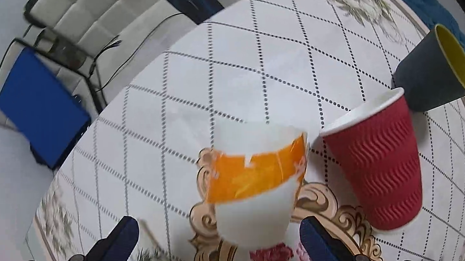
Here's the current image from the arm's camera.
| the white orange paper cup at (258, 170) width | 6.4 cm |
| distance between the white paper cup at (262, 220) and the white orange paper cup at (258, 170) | 3.6 cm |
